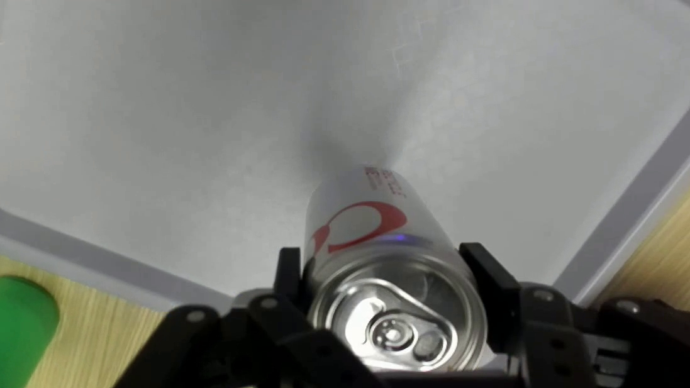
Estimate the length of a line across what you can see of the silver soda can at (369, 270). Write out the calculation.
Actual span ≈ 4.8 cm
Endpoints: (306, 272), (466, 267)
Apparent span = √((466 − 306)² + (272 − 267)²) = 160 px
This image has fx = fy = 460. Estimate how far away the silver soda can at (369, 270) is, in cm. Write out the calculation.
Distance = focal length × actual span / apparent span = 460 × 4.8 / 160 = 13.8 cm
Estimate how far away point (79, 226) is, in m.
0.288
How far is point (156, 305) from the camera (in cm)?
29.4
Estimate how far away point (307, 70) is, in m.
0.253
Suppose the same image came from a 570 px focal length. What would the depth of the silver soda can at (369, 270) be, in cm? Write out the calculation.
Distance = focal length × actual span / apparent span = 570 × 4.8 / 160 = 17.1 cm
